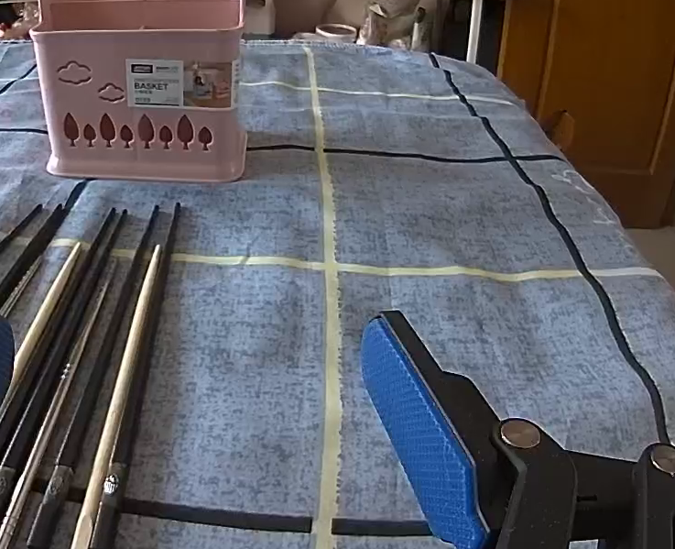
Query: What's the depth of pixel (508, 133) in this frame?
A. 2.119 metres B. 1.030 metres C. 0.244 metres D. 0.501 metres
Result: D
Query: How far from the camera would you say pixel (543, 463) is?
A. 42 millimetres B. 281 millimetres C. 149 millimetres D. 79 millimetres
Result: D
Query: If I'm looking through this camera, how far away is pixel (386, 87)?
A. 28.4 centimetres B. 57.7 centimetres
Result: B
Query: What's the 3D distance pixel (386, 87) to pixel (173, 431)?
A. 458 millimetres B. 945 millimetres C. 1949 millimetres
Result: A
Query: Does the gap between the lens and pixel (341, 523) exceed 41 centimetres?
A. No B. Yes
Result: A
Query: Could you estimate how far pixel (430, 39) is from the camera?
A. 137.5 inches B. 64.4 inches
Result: B
